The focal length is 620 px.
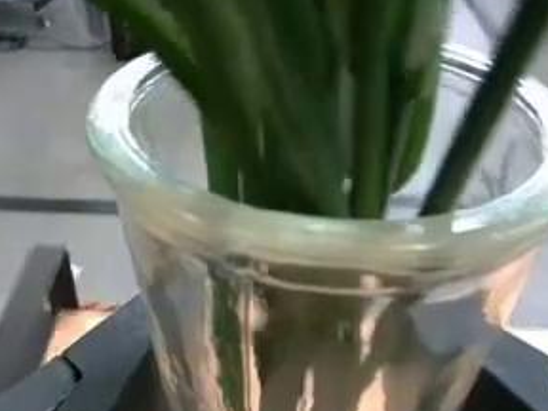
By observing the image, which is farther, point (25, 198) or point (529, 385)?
point (25, 198)

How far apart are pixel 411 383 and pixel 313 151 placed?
0.028m

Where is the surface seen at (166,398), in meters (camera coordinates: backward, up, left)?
(-0.085, -0.027, 0.015)

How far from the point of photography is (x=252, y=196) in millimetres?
71

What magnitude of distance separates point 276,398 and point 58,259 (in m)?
0.157

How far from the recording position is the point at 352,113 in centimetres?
6.6

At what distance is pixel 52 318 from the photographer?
0.211 meters

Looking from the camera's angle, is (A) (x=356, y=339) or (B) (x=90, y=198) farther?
(B) (x=90, y=198)

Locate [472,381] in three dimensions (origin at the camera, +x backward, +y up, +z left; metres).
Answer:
(-0.079, -0.022, -0.025)

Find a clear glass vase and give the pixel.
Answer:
(324,242)

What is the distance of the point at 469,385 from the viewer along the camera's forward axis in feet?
0.261

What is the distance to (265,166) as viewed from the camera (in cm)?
6.8

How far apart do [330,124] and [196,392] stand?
0.117 feet

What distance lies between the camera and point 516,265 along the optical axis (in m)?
0.063

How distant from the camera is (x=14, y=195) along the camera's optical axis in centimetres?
196.1

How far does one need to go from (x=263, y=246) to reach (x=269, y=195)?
1.3 centimetres

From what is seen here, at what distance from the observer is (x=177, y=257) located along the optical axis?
0.206 feet

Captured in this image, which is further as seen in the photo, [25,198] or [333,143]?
[25,198]
